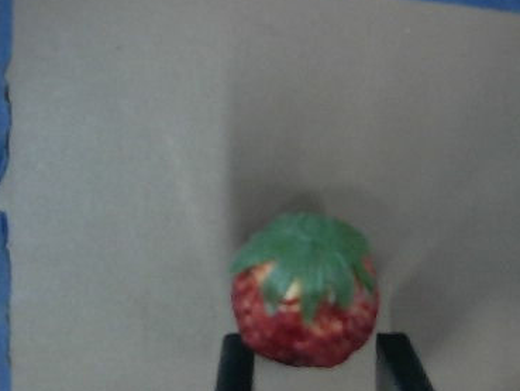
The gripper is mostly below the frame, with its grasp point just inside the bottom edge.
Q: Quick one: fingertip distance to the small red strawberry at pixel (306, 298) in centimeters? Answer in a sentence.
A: Distance is 3cm.
